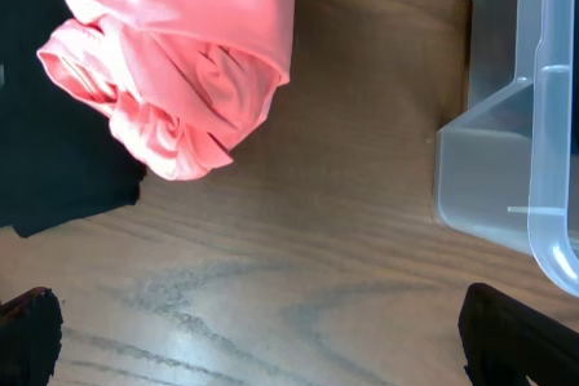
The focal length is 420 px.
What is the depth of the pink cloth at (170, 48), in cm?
25.2
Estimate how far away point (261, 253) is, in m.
0.29
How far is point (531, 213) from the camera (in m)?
0.17
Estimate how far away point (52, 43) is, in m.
0.24
